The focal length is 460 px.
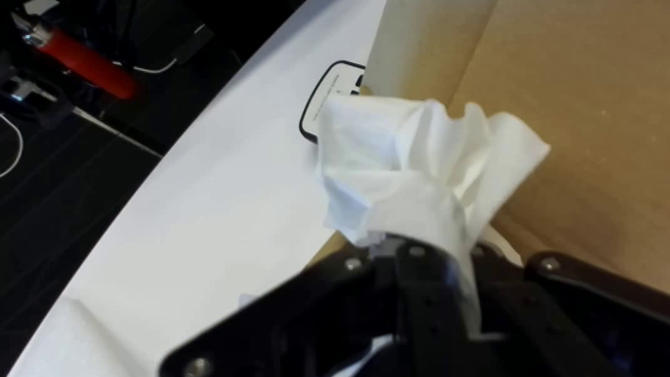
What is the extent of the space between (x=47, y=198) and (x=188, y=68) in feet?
2.295

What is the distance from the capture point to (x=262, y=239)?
0.267m

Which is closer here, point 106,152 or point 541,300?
point 541,300

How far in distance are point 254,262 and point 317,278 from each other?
0.158 m

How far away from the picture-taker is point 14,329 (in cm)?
149.2

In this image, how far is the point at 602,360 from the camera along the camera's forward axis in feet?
0.258

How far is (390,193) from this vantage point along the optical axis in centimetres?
14.4

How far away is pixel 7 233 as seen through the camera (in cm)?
166.2

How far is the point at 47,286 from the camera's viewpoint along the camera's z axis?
1498mm

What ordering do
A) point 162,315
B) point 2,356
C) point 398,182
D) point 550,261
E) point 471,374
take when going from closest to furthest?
point 471,374, point 550,261, point 398,182, point 162,315, point 2,356

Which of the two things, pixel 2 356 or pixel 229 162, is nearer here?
pixel 229 162

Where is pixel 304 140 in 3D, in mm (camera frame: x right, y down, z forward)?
(-19, -29, 278)

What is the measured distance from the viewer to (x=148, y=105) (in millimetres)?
1548

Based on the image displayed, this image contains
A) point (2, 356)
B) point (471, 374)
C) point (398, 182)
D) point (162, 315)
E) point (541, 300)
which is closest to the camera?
point (471, 374)

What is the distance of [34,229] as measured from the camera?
1609mm

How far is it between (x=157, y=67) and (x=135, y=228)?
144.0cm

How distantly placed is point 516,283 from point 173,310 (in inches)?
8.82

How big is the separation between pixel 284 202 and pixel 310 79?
8.1 centimetres

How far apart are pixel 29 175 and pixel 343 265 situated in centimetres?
197.1

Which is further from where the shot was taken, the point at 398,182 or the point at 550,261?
the point at 398,182

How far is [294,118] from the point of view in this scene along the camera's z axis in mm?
286

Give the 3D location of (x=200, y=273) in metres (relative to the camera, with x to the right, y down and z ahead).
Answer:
(-0.080, 0.051, 0.276)

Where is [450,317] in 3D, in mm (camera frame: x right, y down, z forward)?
(23, 26, 94)
